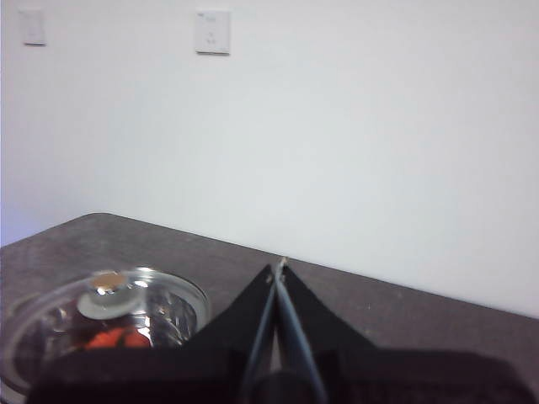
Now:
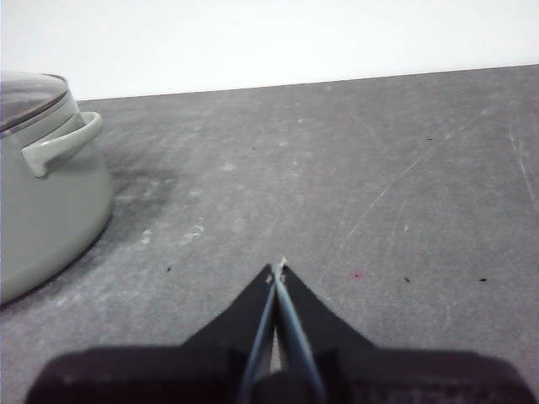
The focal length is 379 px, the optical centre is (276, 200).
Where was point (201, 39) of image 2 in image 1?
[303, 219]
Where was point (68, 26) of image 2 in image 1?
[206, 181]
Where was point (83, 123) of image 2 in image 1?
hidden
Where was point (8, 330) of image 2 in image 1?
out of view
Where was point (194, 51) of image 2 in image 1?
[295, 226]
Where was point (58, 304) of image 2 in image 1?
out of view
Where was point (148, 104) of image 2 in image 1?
[246, 258]
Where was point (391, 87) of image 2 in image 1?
[455, 315]
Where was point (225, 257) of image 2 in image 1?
out of view
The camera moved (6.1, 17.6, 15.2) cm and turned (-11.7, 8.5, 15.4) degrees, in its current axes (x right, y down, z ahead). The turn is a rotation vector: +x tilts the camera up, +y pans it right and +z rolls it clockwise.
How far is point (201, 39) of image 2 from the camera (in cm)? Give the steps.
Same point in image 1: (303, 219)
Lens distortion: small
Without the rotation = (303, 219) rotated by (11.7, -8.5, -15.4) degrees = (241, 142)
Shift in y = 142 - 39 = 103 px
Pixels from centre = 142 - 200 = -58 px
Depth = (focal length · move down - pixels from centre · move ahead) / shift = (379 · 17.6 - (-58) · 15.2) / 103 = (6670.4 - (-881.6)) / 103 = 7552 / 103 = 73.3 cm
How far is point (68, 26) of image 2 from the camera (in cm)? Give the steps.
Same point in image 1: (206, 181)
Lens distortion: small
Without the rotation = (206, 181) rotated by (11.7, -8.5, -15.4) degrees = (130, 129)
Shift in y = 129 - 26 = 103 px
Pixels from centre = 129 - 200 = -71 px
Depth = (focal length · move down - pixels from centre · move ahead) / shift = (379 · 17.6 - (-71) · 15.2) / 103 = (6670.4 - (-1079.2)) / 103 = 7749.6 / 103 = 75.2 cm
